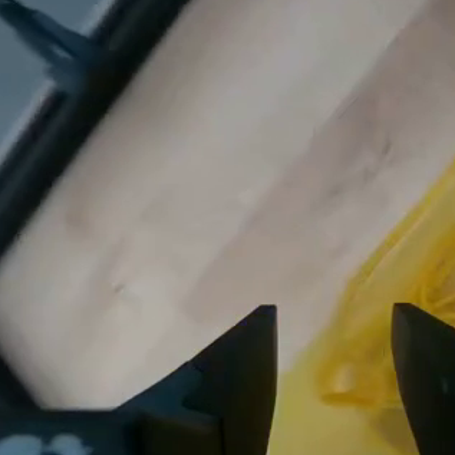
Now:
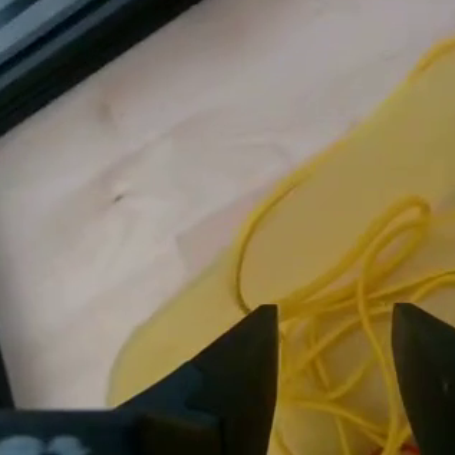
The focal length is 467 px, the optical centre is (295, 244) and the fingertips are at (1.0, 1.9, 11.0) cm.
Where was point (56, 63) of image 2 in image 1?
[21, 195]
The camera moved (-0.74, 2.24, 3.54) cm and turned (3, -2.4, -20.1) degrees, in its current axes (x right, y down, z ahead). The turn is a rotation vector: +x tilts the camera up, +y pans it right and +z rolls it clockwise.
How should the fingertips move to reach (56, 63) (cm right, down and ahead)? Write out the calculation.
Match in image 1: (21, 195)
Lens distortion: small
Corrected for the turn = (21, 195) rotated by (-3, 2.4, 20.1) degrees = (77, 135)
Parallax in y = 135 - 63 = 72 px
Pixels from centre = 135 - 244 = -109 px
Depth = (focal length * move down - pixels from centre * move ahead) / parallax = (467 * 2.24 - (-109) * 3.54) / 72 = (1046.08 - (-385.86)) / 72 = 1431.94 / 72 = 19.9 cm
Right of the camera: about -10.3 cm
Down from the camera: about -7.8 cm
Offset = (right, down, depth) - fingertips = (-10.3, -7.8, 19.9) - (1.0, 1.9, 11.0) = (-11.3, -9.7, 8.9) cm
Between the fingers? no
